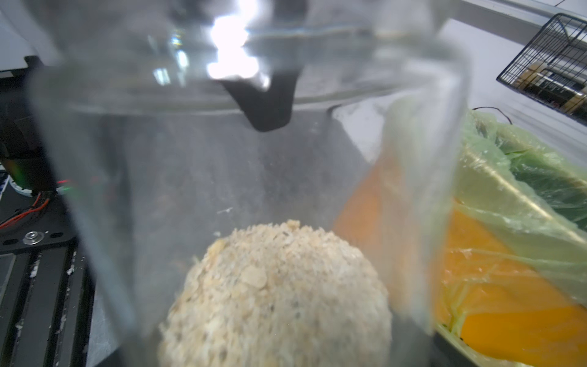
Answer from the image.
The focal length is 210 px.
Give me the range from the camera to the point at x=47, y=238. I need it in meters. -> Its depth is about 0.24 meters.
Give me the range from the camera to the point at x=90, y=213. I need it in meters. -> Its depth is about 0.26 meters.
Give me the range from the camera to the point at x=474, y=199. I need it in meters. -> Its depth is about 0.13 meters.
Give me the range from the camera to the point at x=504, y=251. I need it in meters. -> Its depth is about 0.12 meters.
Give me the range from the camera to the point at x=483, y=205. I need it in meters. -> Its depth is about 0.12 meters.
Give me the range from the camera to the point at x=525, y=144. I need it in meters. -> Its depth is about 0.25 meters.
